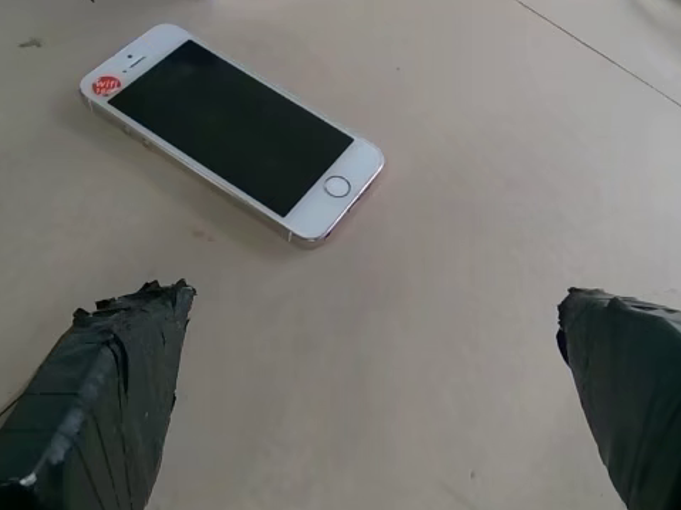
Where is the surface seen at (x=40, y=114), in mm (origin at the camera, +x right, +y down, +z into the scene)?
(-116, -55, 212)

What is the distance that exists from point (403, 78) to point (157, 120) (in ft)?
0.354

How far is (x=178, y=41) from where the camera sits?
9.32 inches

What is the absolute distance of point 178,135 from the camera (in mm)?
213

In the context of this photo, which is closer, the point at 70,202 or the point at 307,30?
the point at 70,202

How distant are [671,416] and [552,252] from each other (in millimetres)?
152

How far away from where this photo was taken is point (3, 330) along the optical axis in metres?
0.170

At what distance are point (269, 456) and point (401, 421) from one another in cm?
4.2

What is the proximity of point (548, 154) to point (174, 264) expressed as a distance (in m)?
0.161

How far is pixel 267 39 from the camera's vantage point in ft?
0.817

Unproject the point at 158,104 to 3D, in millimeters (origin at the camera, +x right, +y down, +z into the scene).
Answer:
(-72, -60, 219)

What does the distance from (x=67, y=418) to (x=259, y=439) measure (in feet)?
0.379

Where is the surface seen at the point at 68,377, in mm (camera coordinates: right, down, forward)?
(-32, 14, 64)

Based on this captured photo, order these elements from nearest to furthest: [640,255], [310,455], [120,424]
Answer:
[120,424]
[310,455]
[640,255]

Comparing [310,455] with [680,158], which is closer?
[310,455]

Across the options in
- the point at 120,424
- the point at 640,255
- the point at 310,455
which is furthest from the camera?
the point at 640,255

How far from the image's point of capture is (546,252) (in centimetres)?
21.6

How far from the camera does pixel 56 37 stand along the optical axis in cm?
23.0

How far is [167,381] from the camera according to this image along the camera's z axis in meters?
0.089

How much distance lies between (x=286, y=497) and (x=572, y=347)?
0.099 meters

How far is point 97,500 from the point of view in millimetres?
62

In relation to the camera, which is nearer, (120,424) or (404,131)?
(120,424)

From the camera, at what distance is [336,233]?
20.4 centimetres
